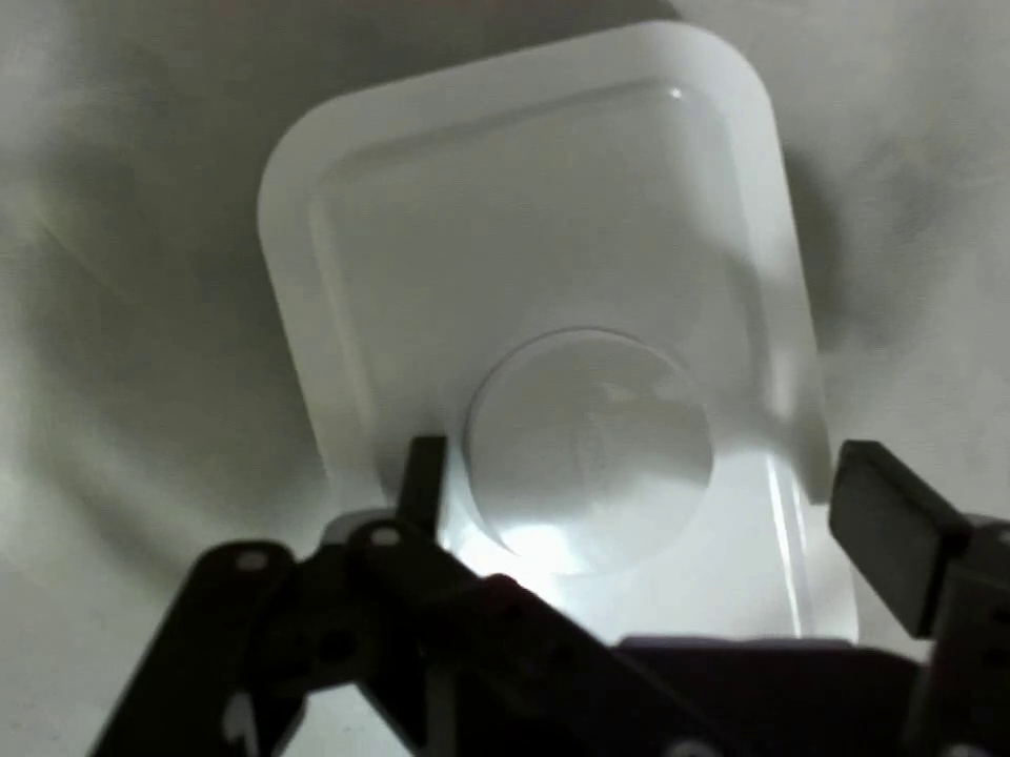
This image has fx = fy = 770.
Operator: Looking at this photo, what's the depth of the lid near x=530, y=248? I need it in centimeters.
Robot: ~15.4cm.
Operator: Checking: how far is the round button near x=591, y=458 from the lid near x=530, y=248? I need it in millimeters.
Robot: ~45mm.
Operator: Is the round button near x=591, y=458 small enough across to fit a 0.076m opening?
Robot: Yes.
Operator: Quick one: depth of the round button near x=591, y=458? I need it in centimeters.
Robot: ~16.2cm.
